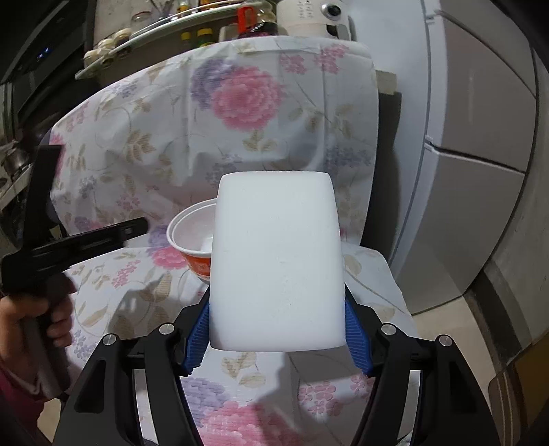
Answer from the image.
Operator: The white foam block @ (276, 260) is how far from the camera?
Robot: 4.0 inches
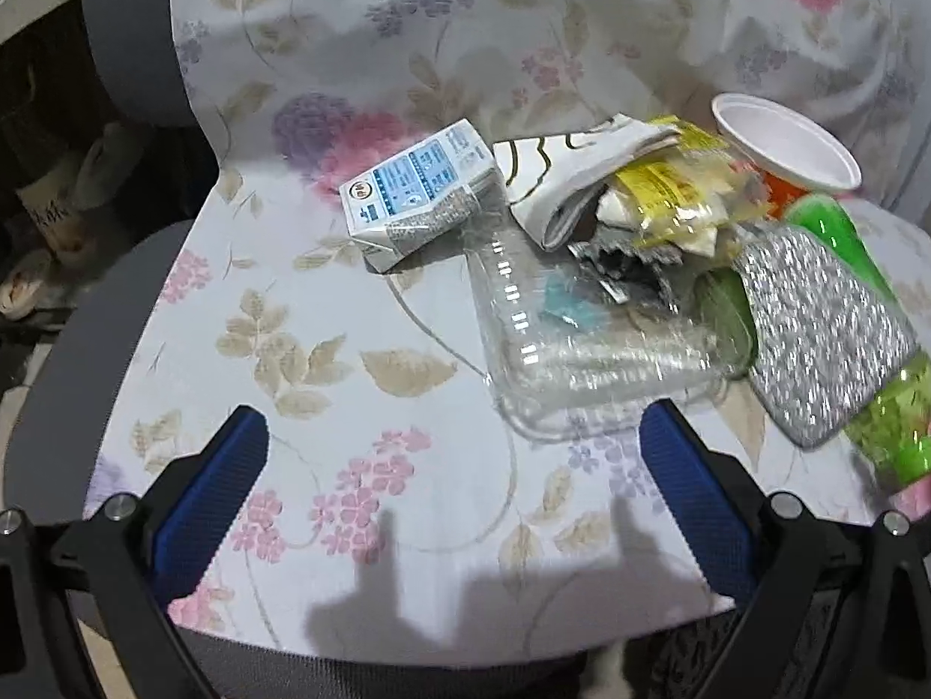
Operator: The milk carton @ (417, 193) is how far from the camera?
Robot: 12.0 inches
